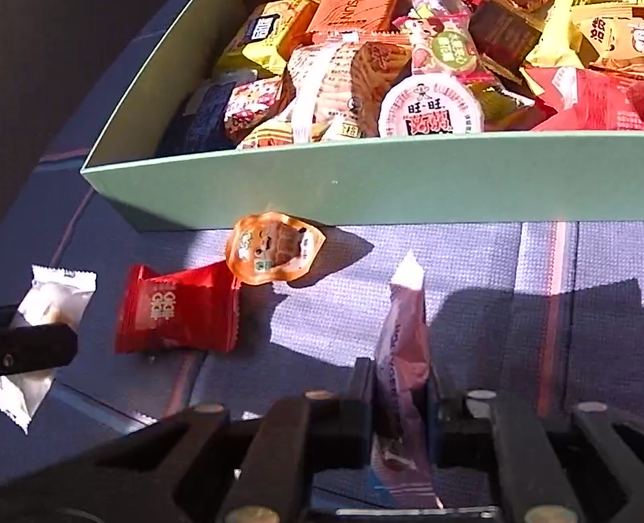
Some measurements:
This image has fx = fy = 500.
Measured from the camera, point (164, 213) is 276 mm away.
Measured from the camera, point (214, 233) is 281 mm away.
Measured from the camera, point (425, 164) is 199 mm away.
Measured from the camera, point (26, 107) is 874 mm away.
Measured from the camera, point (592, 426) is 74 mm away.
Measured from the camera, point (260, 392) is 223 mm away.
